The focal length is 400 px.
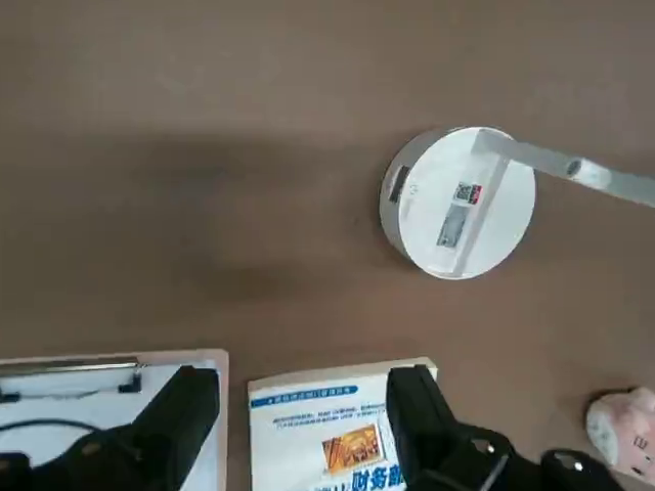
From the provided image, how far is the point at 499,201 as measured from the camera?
0.30 m

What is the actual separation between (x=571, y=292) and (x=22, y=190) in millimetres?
474

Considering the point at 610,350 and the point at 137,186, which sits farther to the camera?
the point at 610,350

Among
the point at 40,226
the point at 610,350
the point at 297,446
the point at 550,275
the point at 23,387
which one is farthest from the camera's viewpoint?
the point at 610,350

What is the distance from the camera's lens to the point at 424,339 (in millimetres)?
369

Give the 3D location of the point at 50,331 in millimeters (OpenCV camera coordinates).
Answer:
(-200, 59, 280)

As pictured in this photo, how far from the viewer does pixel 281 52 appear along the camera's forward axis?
263mm

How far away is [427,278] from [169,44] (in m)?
0.26

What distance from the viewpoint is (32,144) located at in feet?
0.80

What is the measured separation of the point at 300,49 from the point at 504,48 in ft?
0.52

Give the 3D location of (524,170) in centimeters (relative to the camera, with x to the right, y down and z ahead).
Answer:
(14.6, -6.0, 29.7)

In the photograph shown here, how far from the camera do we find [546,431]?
0.46 meters

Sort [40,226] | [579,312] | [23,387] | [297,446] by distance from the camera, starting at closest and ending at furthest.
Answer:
[40,226], [23,387], [297,446], [579,312]

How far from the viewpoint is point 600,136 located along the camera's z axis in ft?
1.15

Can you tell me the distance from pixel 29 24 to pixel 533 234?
1.324ft

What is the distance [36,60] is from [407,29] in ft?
0.78

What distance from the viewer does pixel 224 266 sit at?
29.8cm

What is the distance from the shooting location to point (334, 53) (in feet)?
0.89

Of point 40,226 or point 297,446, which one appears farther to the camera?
point 297,446

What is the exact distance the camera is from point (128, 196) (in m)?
0.27

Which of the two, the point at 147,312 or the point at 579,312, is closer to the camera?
the point at 147,312

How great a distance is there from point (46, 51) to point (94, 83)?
0.03 m

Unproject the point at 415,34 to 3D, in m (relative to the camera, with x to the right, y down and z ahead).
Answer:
(0.060, -0.155, 0.282)
